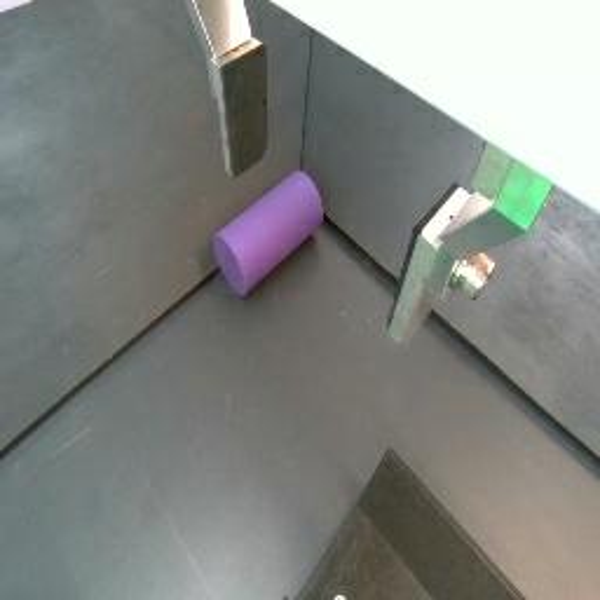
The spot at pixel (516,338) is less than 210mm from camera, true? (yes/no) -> No.
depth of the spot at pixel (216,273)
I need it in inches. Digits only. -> 14.5
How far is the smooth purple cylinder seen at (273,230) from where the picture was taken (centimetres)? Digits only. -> 33.7
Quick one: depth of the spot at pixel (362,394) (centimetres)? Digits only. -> 30.9
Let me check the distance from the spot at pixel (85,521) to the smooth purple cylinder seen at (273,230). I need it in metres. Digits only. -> 0.226
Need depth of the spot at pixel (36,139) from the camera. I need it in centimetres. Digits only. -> 28.1
